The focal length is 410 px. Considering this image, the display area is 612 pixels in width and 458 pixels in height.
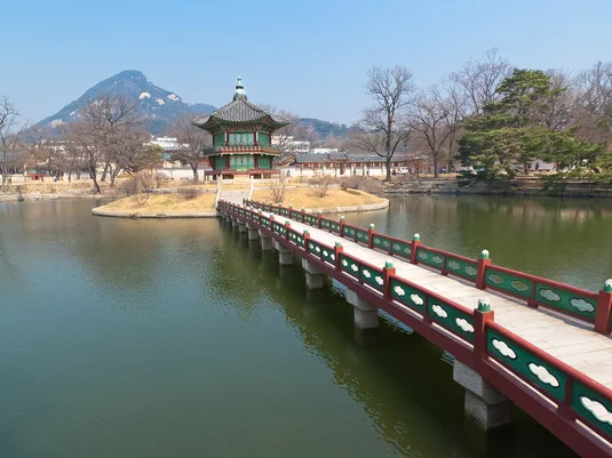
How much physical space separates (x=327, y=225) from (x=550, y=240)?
15148mm

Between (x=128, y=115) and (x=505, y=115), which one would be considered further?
(x=128, y=115)

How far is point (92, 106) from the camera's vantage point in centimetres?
7105

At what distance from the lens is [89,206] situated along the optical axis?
52.9 m

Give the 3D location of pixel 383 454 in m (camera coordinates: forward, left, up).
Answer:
(7.35, -1.39, -4.03)

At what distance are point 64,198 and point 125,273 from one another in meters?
53.0

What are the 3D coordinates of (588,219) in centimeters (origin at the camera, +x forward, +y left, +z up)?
(3391, -2333, 75)

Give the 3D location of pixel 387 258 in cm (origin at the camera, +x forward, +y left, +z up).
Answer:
(1484, -293, -108)

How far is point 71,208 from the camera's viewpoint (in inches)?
1993

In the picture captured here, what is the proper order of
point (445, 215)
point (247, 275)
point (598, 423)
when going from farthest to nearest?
point (445, 215)
point (247, 275)
point (598, 423)

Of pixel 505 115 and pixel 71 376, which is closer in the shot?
pixel 71 376

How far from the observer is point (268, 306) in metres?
15.4

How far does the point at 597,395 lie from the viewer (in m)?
5.08

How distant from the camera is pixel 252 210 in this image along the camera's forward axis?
2638cm

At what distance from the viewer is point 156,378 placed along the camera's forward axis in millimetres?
10145

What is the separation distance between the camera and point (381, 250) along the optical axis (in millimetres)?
16090

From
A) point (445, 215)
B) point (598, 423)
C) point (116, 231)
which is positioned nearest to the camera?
point (598, 423)

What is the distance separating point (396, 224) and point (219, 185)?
2013 centimetres

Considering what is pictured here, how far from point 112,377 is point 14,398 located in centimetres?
205

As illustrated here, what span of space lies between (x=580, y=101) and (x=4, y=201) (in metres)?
94.4

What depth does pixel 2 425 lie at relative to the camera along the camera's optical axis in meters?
8.45

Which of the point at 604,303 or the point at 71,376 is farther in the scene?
the point at 71,376

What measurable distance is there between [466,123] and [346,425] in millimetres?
62846
